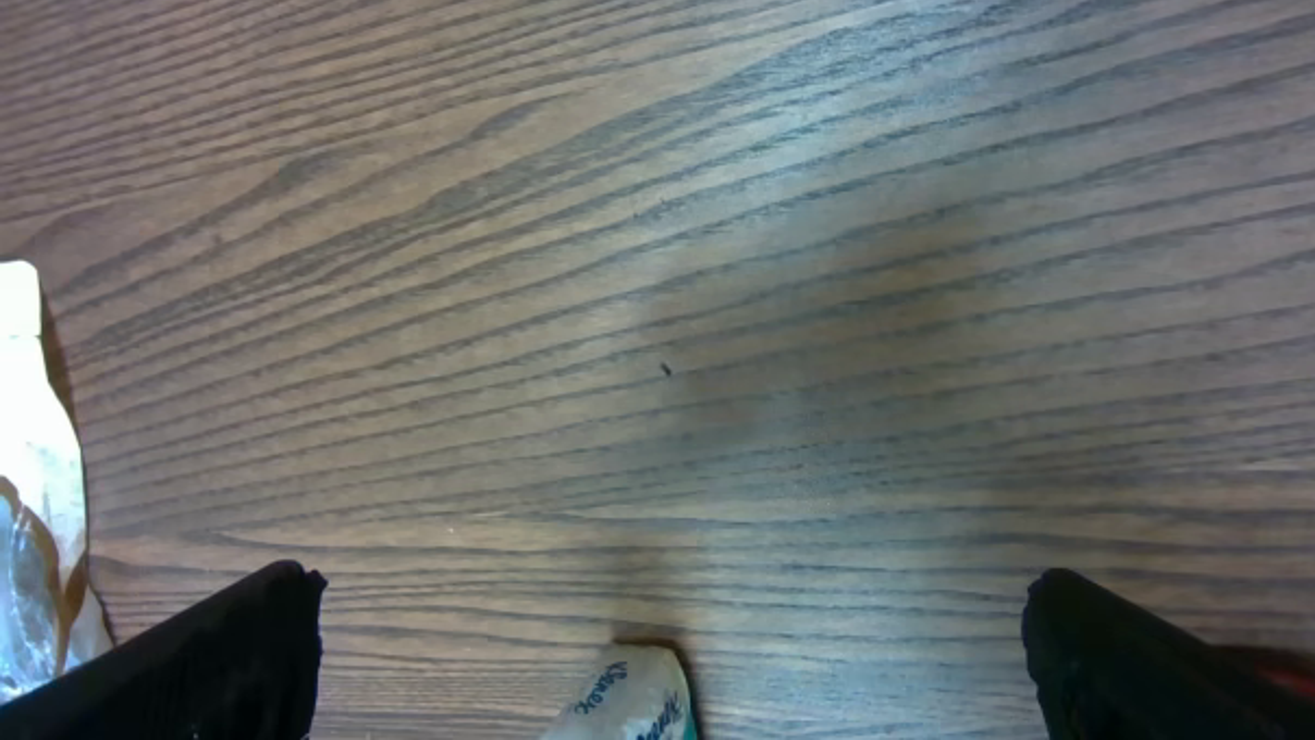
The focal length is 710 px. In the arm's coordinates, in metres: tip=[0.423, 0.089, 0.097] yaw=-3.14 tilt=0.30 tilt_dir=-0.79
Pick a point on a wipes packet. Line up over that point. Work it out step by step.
Wipes packet: at (632, 706)
Going straight down, the gripper lands at: (773, 395)
Offset right in the image ≈ -0.033 m
Offset up in the image ≈ -0.083 m
Image right, in the arm's axes = (cos(yaw), sin(yaw)) = (cos(-3.14), sin(-3.14)) = (-1.000, -0.002)
Image up, in the arm's axes = (-sin(yaw), cos(yaw)) = (0.002, -1.000)
Move = offset right × image right + offset up × image up = -0.033 × (-1.000, -0.002) + (-0.083) × (0.002, -1.000) = (0.033, 0.083) m
New position = tip + move = (0.423, 0.089) + (0.033, 0.083) = (0.456, 0.172) m
Length of the move = √(0.033² + 0.083²) = 0.089 m
Lined up before the move (within 0.02 m)? 0.089 ≥ 0.02, so no
